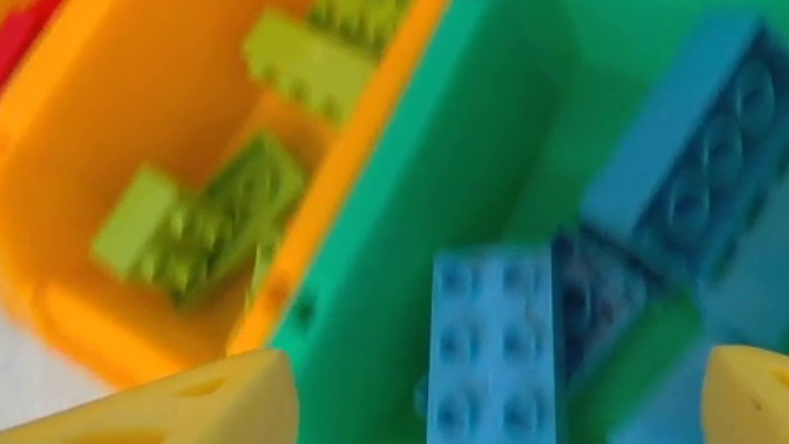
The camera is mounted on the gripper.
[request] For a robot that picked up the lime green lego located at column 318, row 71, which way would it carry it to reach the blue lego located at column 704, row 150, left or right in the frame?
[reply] right
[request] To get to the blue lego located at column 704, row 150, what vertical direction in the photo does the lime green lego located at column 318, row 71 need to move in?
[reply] down
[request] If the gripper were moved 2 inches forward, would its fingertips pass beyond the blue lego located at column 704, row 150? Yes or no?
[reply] no
